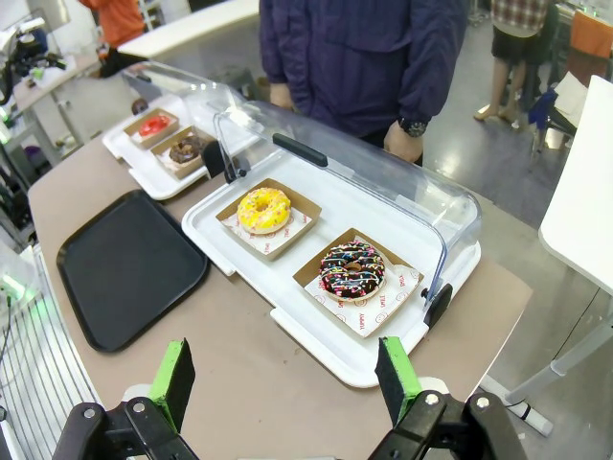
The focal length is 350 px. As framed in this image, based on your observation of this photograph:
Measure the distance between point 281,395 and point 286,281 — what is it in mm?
174

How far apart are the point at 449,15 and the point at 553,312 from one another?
138.1 centimetres

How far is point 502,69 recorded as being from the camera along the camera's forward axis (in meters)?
1.902

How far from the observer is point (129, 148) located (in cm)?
85.3

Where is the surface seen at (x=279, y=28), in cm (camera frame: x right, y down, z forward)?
(-6.2, -46.9, 67.7)

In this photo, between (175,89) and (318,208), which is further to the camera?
(175,89)

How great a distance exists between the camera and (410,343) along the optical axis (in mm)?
413

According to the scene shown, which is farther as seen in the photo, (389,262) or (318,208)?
(318,208)

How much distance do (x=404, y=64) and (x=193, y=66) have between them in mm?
1263

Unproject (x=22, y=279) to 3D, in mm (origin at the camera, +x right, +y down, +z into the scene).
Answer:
(-705, 104, 645)

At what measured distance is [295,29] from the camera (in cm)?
65.5

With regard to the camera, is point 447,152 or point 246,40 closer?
point 246,40

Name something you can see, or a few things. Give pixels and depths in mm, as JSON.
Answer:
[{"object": "tray", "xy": [125, 265], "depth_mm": 591}]

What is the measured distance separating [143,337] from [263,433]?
246 millimetres

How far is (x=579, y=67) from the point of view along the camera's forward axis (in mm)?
1693

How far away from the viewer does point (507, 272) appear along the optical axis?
0.488 meters

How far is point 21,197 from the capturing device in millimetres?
1673

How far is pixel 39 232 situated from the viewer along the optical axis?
0.693m
